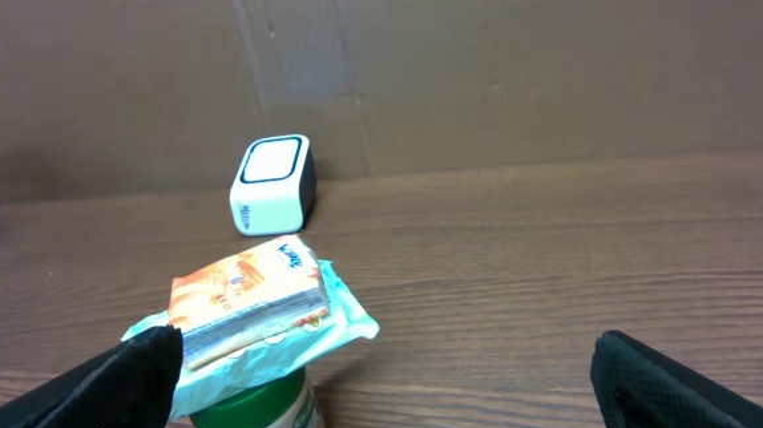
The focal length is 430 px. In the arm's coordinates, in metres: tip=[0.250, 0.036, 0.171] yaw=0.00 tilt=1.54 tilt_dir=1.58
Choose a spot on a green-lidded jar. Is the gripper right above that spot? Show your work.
Green-lidded jar: at (275, 407)
Spot straight below the gripper: below the image
Gap right in the image ≈ -0.076 m
Gap up in the image ≈ 0.078 m
Image right, in the arm's axes = (cos(yaw), sin(yaw)) = (cos(0.00), sin(0.00)) = (1.000, 0.000)
Image up, in the arm's axes = (-sin(yaw), cos(yaw)) = (0.000, 1.000)
Move = gap right × image right + gap up × image up = -0.076 × (1.000, 0.000) + 0.078 × (0.000, 1.000) = (-0.076, 0.078) m
Target = tip + move = (0.250, 0.036) + (-0.076, 0.078) = (0.174, 0.114) m
Length of the move = √((-0.076)² + 0.078²) = 0.109 m
Lined up (within 0.02 m)? 0.109 ≥ 0.02, so no
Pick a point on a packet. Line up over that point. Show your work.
Packet: at (275, 355)
Spot straight below the gripper: below the image
Gap right in the image ≈ -0.068 m
Gap up in the image ≈ 0.083 m
Image right, in the arm's axes = (cos(yaw), sin(yaw)) = (cos(0.00), sin(0.00)) = (1.000, 0.000)
Image up, in the arm's axes = (-sin(yaw), cos(yaw)) = (0.000, 1.000)
Move = gap right × image right + gap up × image up = -0.068 × (1.000, 0.000) + 0.083 × (0.000, 1.000) = (-0.068, 0.083) m
Target = tip + move = (0.250, 0.036) + (-0.068, 0.083) = (0.182, 0.119) m
Length of the move = √((-0.068)² + 0.083²) = 0.107 m
Already lined up (within 0.02 m)? 0.107 ≥ 0.02, so no
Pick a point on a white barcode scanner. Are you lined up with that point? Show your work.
White barcode scanner: at (273, 193)
Spot straight below the gripper: below the image
Gap right in the image ≈ -0.159 m
Gap up in the image ≈ 0.383 m
Image right, in the arm's axes = (cos(yaw), sin(yaw)) = (cos(0.00), sin(0.00)) = (1.000, 0.000)
Image up, in the arm's axes = (-sin(yaw), cos(yaw)) = (0.000, 1.000)
Move = gap right × image right + gap up × image up = -0.159 × (1.000, 0.000) + 0.383 × (0.000, 1.000) = (-0.159, 0.383) m
Target = tip + move = (0.250, 0.036) + (-0.159, 0.383) = (0.091, 0.419) m
Length of the move = √((-0.159)² + 0.383²) = 0.415 m
Lined up (within 0.02 m)? 0.415 ≥ 0.02, so no
